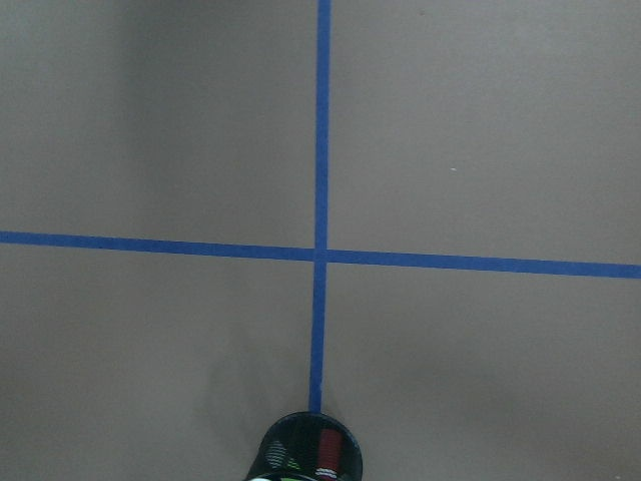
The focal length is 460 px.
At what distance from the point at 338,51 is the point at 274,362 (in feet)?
0.81

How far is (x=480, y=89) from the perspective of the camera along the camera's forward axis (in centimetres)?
34.2

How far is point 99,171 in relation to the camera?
0.38 m

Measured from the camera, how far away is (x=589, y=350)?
33.8cm

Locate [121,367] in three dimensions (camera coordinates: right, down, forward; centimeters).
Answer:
(-16.5, 10.6, 38.3)

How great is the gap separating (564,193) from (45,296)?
422 mm

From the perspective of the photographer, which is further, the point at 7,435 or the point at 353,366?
the point at 7,435

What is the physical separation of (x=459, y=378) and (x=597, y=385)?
9.9 cm

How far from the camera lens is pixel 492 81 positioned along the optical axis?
34.1 cm

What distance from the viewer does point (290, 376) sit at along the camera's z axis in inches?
14.38

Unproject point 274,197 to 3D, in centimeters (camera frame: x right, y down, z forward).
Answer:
(-3.6, -3.2, 36.4)

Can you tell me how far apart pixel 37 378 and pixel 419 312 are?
1.066 ft

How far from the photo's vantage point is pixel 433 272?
1.149ft

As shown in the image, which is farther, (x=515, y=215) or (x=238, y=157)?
(x=238, y=157)

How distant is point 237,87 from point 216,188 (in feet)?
0.27

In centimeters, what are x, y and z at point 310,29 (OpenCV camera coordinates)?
(-0.8, -16.2, 35.9)

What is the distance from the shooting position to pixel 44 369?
0.39m

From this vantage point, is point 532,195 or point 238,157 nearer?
point 532,195

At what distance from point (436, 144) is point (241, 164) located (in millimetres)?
151

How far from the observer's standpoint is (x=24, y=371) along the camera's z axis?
1.292 ft

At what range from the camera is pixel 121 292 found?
381 millimetres
